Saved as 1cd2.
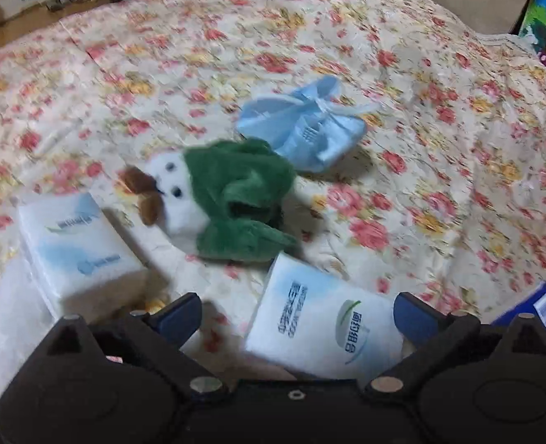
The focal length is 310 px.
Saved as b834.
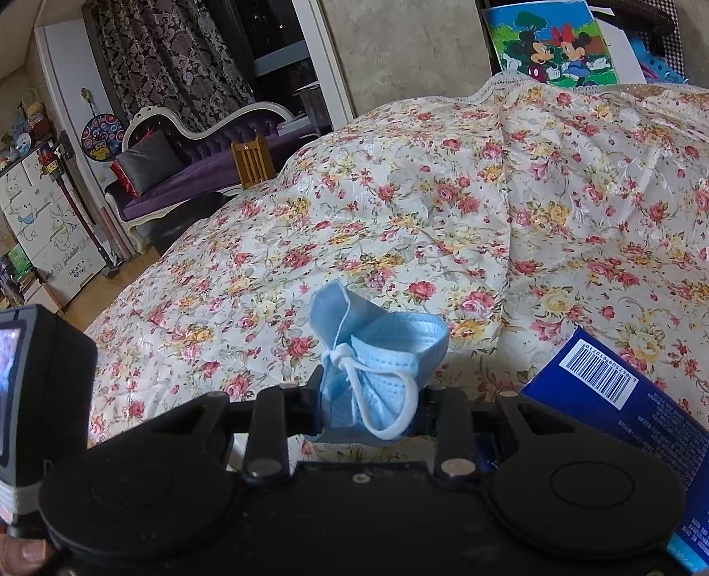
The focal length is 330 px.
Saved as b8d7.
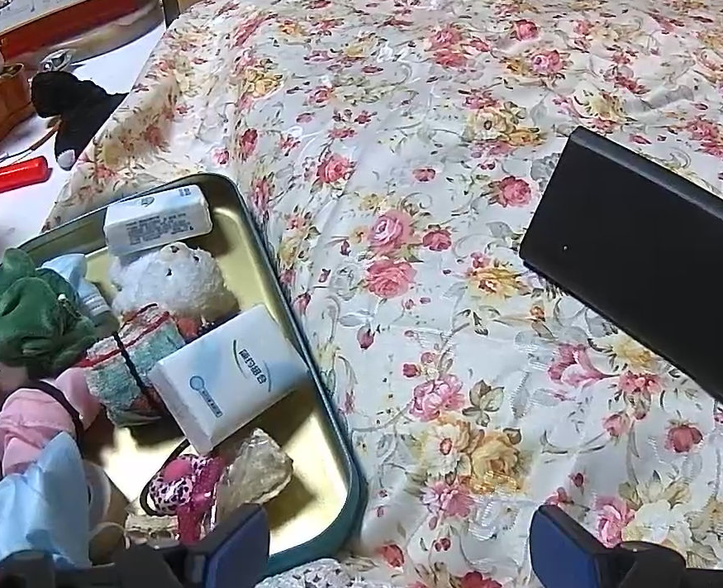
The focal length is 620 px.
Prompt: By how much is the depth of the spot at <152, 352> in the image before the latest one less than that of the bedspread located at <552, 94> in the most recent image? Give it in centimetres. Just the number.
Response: 6.1

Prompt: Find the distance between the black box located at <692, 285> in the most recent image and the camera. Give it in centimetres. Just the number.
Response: 23.8

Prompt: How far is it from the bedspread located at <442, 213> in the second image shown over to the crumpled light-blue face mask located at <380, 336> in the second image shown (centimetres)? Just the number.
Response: 31.0

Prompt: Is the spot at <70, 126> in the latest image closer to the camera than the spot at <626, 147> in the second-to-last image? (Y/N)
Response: N

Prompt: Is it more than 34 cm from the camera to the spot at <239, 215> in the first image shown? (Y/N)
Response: N

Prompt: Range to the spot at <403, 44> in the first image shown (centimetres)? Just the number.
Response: 32.8

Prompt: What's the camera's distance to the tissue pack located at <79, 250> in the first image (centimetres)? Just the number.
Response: 13.1

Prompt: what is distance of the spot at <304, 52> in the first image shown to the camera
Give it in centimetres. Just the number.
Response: 34.9

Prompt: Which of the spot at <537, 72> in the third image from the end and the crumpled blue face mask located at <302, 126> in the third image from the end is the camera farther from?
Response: spot at <537, 72> in the third image from the end

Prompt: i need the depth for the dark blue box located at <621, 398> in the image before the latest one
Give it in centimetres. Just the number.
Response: 10.4

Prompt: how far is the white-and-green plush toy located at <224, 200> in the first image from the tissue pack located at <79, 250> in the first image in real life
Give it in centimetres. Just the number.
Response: 7.8

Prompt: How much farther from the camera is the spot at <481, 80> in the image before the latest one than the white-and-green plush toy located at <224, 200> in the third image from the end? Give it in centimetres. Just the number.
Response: 39.3

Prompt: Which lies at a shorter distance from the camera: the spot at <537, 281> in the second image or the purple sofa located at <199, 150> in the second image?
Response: spot at <537, 281> in the second image

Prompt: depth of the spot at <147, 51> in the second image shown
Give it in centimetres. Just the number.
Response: 138.4

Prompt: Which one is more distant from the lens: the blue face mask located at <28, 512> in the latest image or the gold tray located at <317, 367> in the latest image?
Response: gold tray

